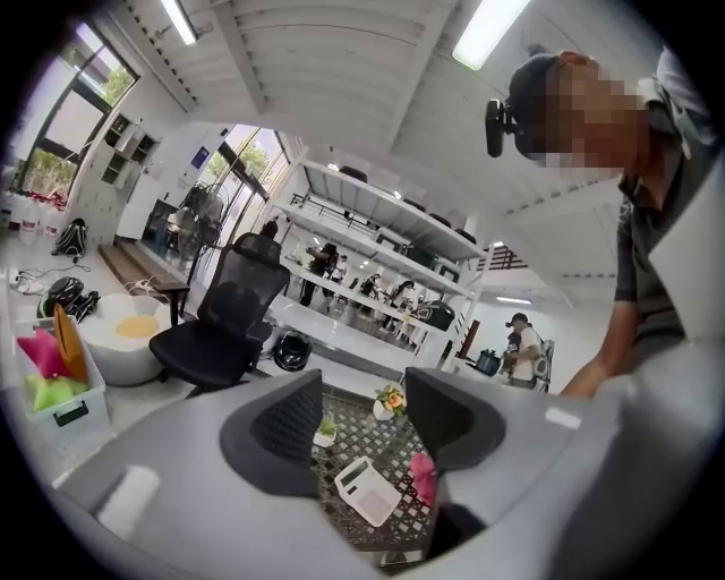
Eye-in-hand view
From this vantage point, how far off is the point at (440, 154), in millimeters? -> 1621 millimeters
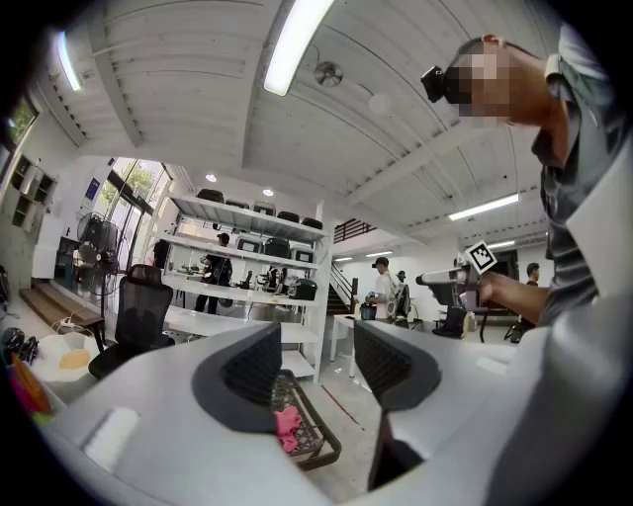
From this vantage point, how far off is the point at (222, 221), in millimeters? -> 1773 millimeters
